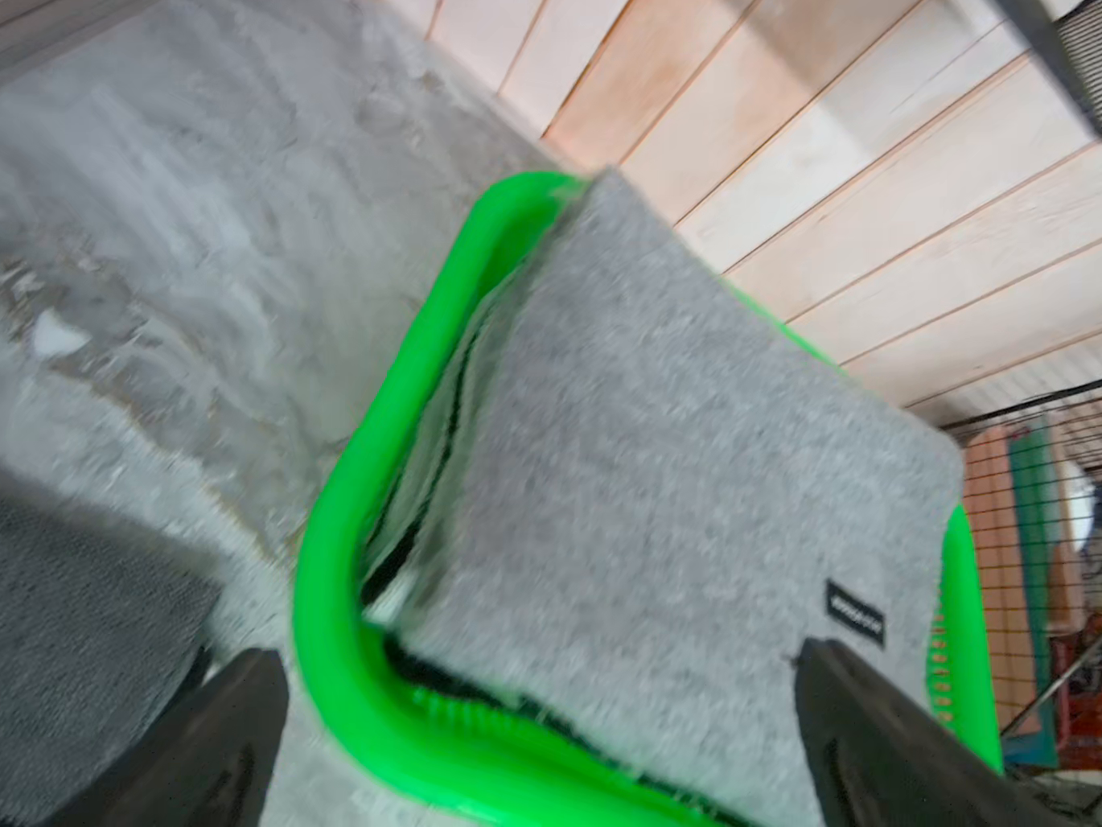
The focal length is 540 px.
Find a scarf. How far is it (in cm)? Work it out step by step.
Position in the image: (658, 448)
Opposite edges: (584, 738), (793, 343)
Size in pixels = √((793 - 584)² + (738 - 343)²) = 447 px
Actual size ≈ 19.5 cm
Distance from the camera = focal length × actual size / size in pixels = 540 × 19.5 / 447 = 23.6 cm
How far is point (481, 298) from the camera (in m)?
0.26
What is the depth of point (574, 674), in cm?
18.5
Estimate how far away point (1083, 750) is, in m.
0.35
